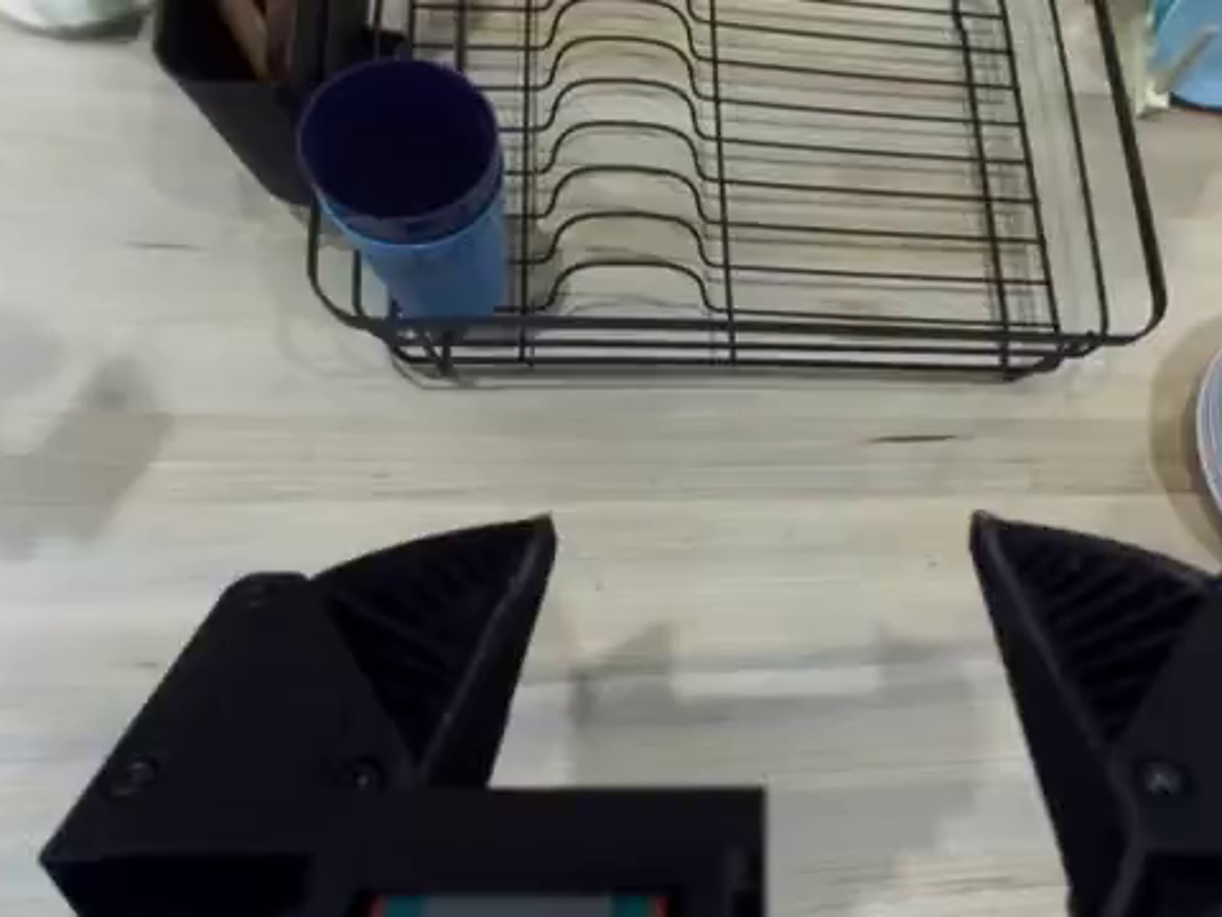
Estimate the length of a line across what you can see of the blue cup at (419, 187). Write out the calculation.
Physical span ≈ 6.8 cm
Endpoints: (315, 191), (503, 185)
Span in pixels = √((503 - 315)² + (191 - 185)²) = 188 px
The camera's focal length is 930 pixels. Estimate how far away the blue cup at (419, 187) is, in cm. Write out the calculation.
Depth = focal length × physical span / span in pixels = 930 × 6.8 / 188 = 33.6 cm
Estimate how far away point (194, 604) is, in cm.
43.2
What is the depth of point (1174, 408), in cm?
55.4
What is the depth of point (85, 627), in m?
0.421
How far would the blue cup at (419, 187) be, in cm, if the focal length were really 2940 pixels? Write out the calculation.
Depth = focal length × physical span / span in pixels = 2940 × 6.8 / 188 = 106.3 cm
